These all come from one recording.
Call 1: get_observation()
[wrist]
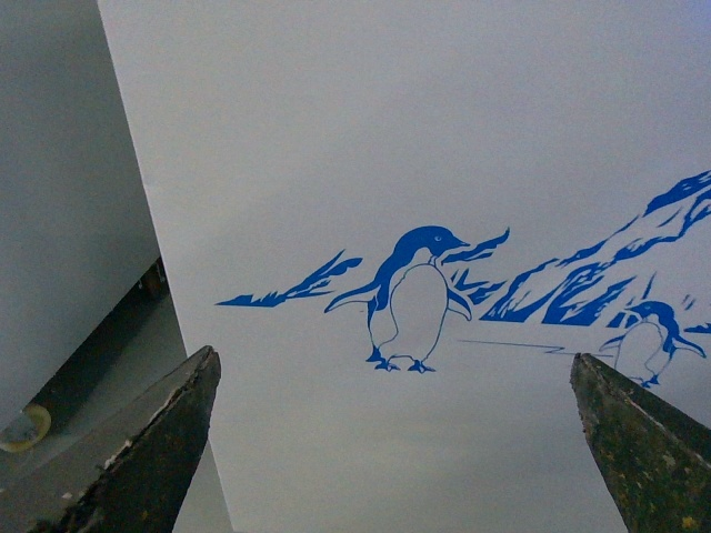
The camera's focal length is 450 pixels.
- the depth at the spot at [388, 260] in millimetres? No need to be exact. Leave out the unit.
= 280
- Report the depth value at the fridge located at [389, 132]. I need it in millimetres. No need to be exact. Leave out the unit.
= 237
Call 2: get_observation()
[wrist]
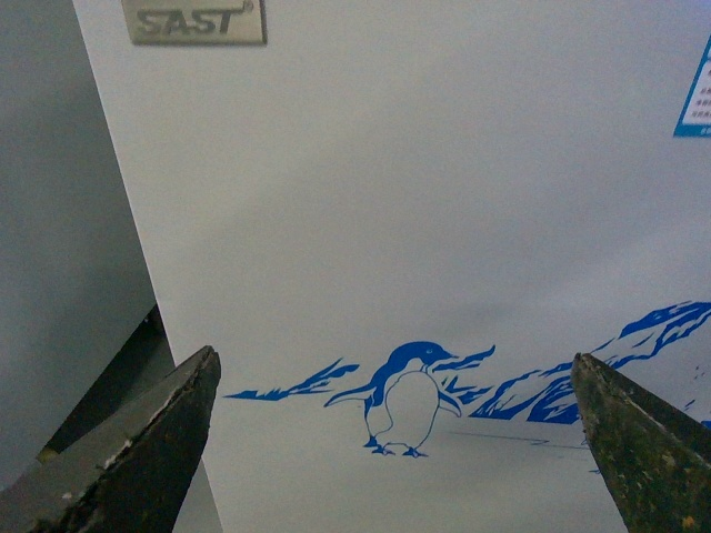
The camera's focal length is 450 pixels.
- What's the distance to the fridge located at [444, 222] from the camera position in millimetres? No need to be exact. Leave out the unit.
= 258
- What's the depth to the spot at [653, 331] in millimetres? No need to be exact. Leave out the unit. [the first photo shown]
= 290
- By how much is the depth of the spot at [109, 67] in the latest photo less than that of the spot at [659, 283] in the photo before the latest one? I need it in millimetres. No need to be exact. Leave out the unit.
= 48
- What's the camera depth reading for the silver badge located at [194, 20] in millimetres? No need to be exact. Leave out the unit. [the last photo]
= 214
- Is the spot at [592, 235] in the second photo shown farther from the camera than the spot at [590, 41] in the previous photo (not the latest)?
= Yes
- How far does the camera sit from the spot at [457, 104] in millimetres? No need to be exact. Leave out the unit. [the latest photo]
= 226
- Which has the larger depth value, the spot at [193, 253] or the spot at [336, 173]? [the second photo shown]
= spot at [193, 253]
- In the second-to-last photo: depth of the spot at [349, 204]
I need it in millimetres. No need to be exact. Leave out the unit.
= 260
